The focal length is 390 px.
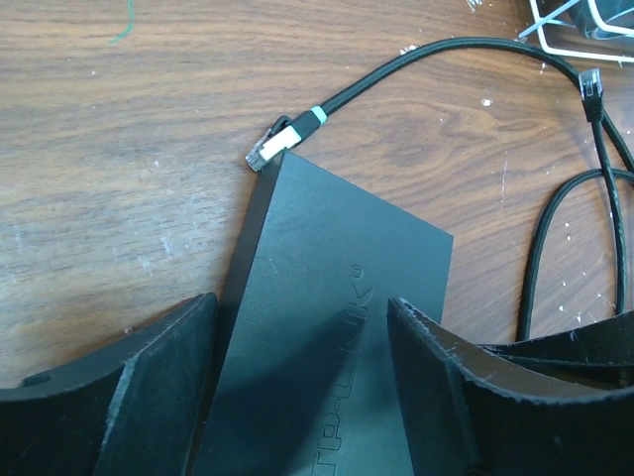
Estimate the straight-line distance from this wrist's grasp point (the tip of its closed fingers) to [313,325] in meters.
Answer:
0.009

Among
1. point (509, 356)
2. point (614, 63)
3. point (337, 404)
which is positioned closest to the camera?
point (337, 404)

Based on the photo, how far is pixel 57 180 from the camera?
0.132m

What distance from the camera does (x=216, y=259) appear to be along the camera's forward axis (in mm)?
157

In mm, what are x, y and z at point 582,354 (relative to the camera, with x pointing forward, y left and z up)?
(146, -99, -43)

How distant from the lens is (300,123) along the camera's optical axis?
175 millimetres

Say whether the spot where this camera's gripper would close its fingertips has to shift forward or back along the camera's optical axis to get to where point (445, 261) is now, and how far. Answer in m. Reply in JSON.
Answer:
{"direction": "forward", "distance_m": 0.041}

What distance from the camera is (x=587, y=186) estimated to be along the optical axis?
12.97 inches

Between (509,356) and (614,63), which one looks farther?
(614,63)

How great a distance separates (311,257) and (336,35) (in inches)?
5.07

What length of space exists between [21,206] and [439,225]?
0.644 ft

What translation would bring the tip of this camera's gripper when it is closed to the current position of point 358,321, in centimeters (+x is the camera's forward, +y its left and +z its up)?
(1.0, -2.2, -0.8)

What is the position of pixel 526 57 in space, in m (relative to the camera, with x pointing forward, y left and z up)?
(0.302, -0.161, 0.145)

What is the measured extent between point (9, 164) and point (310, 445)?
0.141m

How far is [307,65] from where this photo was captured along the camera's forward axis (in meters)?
0.193

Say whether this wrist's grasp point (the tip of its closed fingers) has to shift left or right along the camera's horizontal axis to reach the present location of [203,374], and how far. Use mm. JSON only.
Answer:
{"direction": "left", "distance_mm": 31}

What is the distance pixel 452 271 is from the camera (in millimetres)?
228

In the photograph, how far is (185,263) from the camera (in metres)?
0.151

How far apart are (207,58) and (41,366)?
13.4 centimetres

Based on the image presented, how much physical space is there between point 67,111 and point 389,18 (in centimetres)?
18.1

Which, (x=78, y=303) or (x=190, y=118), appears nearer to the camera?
(x=78, y=303)

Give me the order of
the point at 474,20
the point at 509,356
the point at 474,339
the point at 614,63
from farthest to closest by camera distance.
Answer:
1. the point at 614,63
2. the point at 474,20
3. the point at 474,339
4. the point at 509,356

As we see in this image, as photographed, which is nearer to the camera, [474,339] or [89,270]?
[89,270]

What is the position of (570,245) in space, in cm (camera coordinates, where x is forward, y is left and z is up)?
(30.2, -19.5, -0.3)

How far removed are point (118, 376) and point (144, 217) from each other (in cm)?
8.3

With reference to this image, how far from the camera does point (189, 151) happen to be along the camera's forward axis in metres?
0.157

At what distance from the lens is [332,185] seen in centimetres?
16.0
